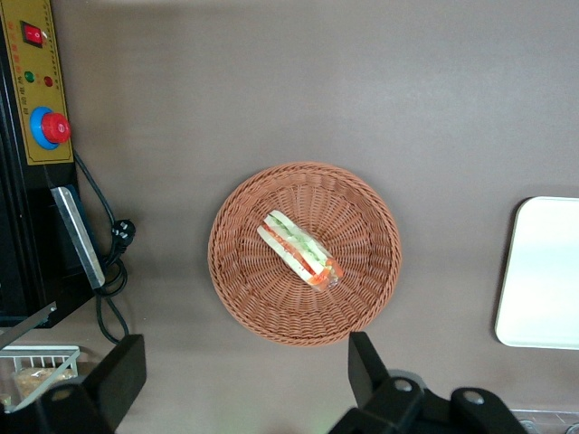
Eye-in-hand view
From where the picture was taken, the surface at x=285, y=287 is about 587 mm away.
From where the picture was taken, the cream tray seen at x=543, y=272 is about 586 mm away.
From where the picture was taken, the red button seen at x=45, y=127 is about 477 mm away.
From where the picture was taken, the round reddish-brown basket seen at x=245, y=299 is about 575 mm away.
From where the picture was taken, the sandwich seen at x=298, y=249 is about 487 mm away.
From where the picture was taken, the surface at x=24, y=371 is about 638 mm away.
